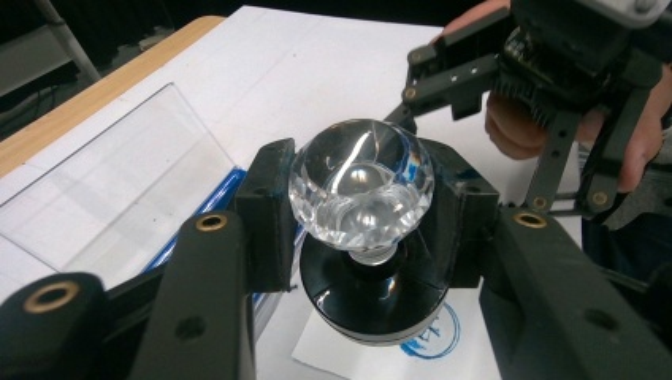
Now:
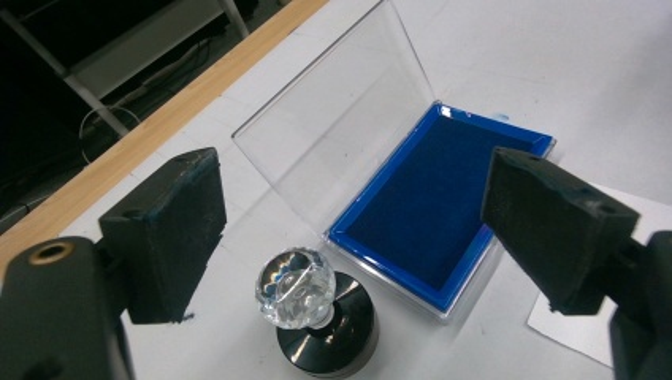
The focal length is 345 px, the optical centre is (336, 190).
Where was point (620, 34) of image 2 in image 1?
[382, 108]
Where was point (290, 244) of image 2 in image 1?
hidden
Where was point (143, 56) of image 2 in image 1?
out of view
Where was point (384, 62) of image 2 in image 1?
[176, 136]
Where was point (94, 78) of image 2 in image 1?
out of view
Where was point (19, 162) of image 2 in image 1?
out of view
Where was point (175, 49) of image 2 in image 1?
[4, 98]
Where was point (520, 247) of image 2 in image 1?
on the gripper
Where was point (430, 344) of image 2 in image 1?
out of view
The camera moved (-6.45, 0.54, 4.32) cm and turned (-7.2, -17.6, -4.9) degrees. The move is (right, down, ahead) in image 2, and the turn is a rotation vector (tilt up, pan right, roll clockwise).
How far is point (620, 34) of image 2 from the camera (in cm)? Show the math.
Same point in image 1: (382, 108)
Lens distortion: small
Corrected for the turn = (382, 108) rotated by (7.2, 17.6, 4.9) degrees = (513, 59)
Shift in x = 513 - 620 = -107 px
Pixels from centre = 513 - 336 = 177 px
Depth = (focal length · move right - pixels from centre · move ahead) / shift = (345 · (-6.45) - 177 · 4.32) / (-107) = (-2225.25 - 764.64) / (-107) = -2989.89 / (-107) = 27.9 cm
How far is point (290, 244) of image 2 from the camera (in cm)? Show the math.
Same point in image 1: hidden, so can't triangulate
Depth by eye ≈ 23.7 cm
